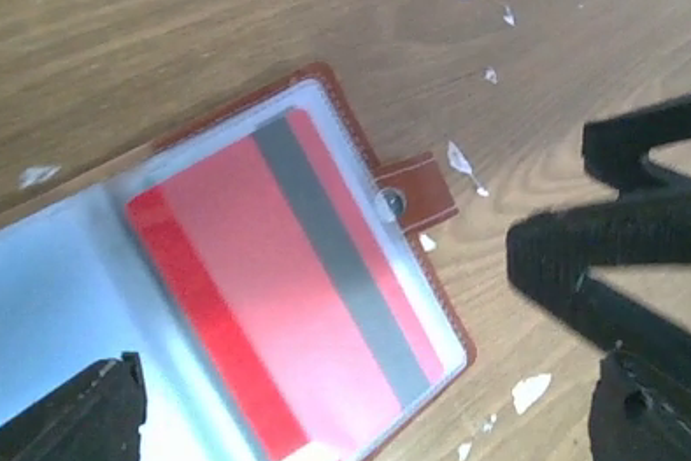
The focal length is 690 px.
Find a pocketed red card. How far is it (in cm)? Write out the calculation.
Location: (267, 253)
Edge pixels: (211, 154), (378, 438)
Span in the image = sqrt((378 - 211)^2 + (438 - 154)^2) = 329 px
Real span: about 8.7 cm
Distance = focal length * real span / span in the image = 690 * 8.7 / 329 = 18.2 cm
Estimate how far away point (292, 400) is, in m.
0.172
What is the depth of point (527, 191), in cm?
24.3
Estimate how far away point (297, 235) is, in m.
0.179
